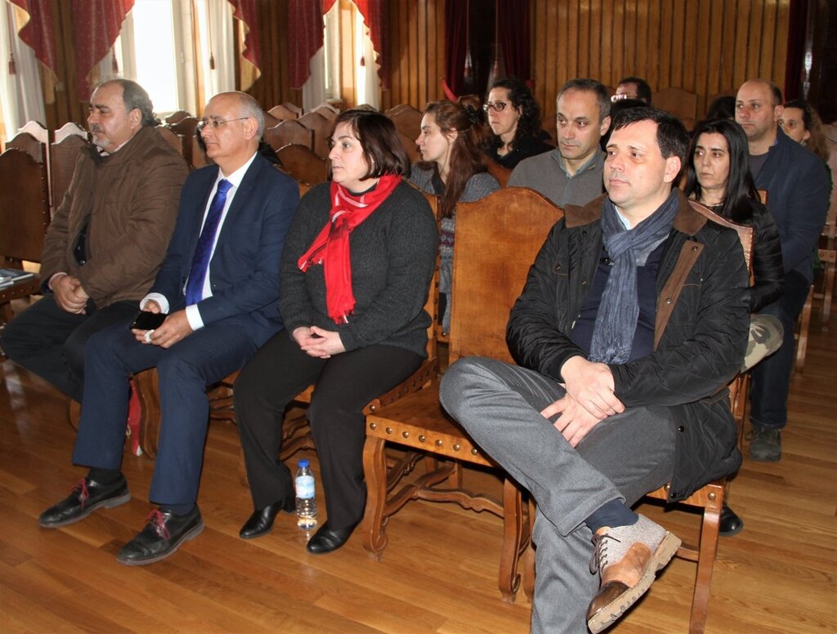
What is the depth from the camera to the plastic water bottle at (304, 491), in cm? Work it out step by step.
Edges: (303, 458), (308, 532)
Actual span parallel to the image plane ≈ 23.9 cm
Span in pixels = √((308 − 303)² + (532 − 458)²) = 74 px
Focal length ≈ 800 px
Distance from the camera = focal length × actual span ÷ span in pixels = 800 × 23.9 ÷ 74 = 258.4 cm
